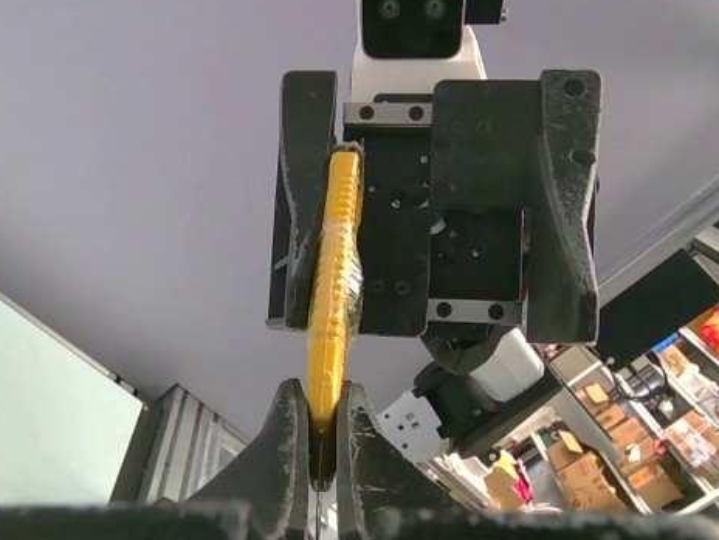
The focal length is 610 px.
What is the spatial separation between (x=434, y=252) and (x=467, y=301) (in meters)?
0.025

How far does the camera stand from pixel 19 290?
77.1 cm

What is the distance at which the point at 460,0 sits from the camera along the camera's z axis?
0.834 feet

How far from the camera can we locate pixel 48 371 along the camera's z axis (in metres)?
0.685

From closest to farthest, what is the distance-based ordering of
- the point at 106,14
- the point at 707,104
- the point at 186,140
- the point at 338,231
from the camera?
the point at 338,231, the point at 106,14, the point at 186,140, the point at 707,104

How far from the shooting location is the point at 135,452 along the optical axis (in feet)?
2.318

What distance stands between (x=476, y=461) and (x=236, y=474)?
1553mm

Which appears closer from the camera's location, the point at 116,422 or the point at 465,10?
the point at 465,10

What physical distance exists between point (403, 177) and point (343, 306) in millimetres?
116

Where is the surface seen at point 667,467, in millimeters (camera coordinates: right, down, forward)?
(2160, 1391, 4246)

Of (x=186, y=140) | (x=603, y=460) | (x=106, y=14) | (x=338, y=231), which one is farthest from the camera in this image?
(x=603, y=460)

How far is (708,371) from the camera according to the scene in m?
4.570

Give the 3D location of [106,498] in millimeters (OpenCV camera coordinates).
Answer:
(-271, 244, 620)

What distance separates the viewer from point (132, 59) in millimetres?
686

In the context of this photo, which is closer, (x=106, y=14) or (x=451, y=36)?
(x=451, y=36)

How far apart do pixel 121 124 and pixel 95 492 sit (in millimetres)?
418

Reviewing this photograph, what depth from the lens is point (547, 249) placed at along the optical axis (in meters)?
0.189

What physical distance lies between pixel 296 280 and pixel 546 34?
0.673 metres

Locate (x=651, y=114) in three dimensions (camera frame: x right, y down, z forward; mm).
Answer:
(370, -197, 794)

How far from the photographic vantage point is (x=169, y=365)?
84.6cm

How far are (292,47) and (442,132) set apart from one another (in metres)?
0.513

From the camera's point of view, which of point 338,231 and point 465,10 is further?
point 465,10

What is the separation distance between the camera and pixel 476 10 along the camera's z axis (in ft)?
0.892
